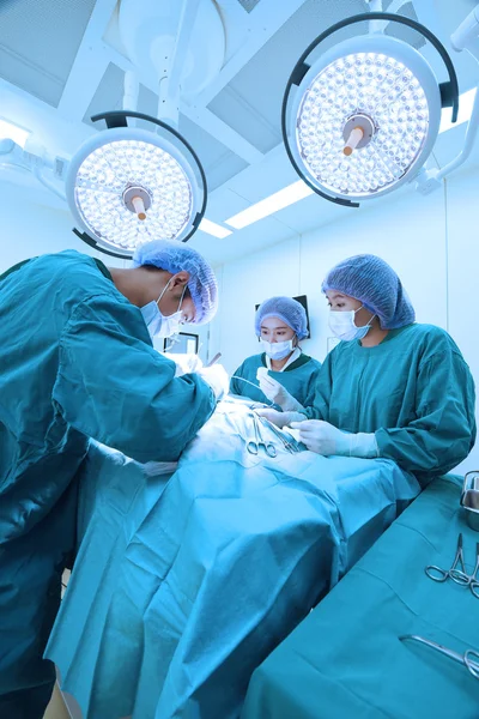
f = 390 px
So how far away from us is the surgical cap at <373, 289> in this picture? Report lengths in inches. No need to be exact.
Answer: 47in
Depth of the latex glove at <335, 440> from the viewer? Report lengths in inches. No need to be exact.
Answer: 38in
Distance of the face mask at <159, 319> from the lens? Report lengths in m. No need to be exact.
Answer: 1.07m
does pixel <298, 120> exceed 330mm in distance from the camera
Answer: yes
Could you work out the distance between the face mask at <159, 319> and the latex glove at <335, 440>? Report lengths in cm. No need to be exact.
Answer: 56cm
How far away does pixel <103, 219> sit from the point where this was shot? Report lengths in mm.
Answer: 951mm
